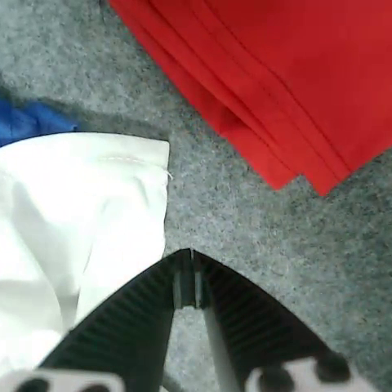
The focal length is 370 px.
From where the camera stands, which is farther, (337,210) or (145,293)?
(337,210)

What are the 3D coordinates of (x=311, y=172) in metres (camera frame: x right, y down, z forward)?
(0.054, -0.011, 0.171)

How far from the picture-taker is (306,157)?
0.547 feet

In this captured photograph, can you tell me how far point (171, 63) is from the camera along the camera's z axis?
0.155m

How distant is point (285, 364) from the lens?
0.076 meters

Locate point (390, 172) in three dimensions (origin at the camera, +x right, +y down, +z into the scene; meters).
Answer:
(0.094, -0.011, 0.175)

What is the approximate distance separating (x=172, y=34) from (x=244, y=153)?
0.058 meters

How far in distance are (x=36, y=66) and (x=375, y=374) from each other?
0.832 ft

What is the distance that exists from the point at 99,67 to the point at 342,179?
0.121m

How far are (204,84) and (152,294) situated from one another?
0.092 metres

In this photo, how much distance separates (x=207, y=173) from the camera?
17.6 cm

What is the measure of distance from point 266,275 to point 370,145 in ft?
0.277

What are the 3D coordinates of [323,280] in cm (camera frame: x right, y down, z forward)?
(7.0, 4.6, 20.0)

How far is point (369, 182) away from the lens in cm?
17.7

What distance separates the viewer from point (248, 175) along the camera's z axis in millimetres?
176

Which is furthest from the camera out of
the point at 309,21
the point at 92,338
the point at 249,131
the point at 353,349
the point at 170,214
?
the point at 353,349

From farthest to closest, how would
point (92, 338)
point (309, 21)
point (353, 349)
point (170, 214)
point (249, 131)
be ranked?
1. point (353, 349)
2. point (170, 214)
3. point (249, 131)
4. point (309, 21)
5. point (92, 338)

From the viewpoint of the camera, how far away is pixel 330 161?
0.168 metres

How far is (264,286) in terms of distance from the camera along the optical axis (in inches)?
7.94

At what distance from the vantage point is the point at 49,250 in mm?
171

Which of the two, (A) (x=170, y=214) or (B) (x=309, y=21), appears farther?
(A) (x=170, y=214)

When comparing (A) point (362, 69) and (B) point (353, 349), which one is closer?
(A) point (362, 69)

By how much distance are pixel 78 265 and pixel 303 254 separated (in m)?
0.113
